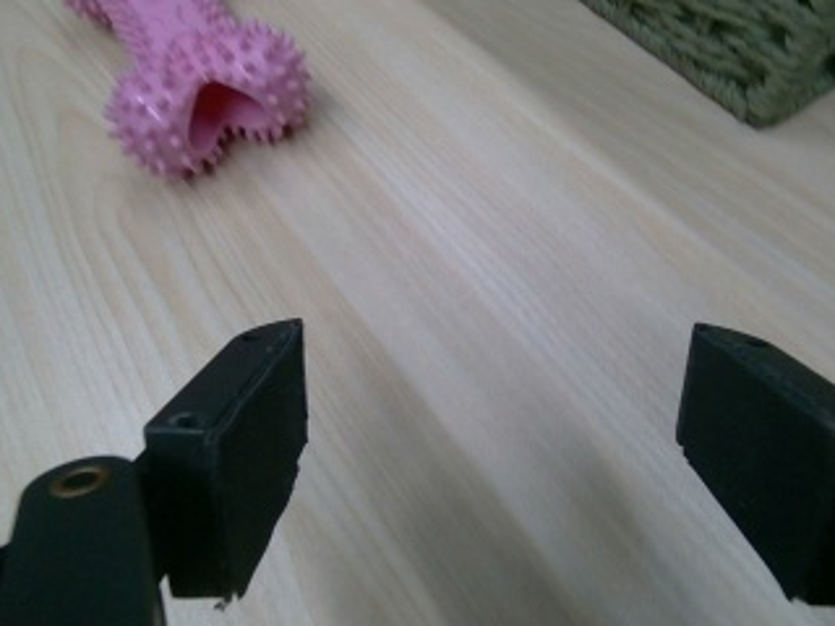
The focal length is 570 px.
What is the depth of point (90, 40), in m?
0.208
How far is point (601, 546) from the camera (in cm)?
12.1
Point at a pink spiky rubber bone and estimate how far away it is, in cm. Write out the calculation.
Location: (212, 84)
Edges: (116, 92), (284, 35)
Apparent size = √((284 − 116)² + (92 − 35)²) = 177 px
True size ≈ 4.9 cm
Distance from the camera = focal length × true size / apparent size = 570 × 4.9 / 177 = 15.8 cm
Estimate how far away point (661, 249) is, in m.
0.154
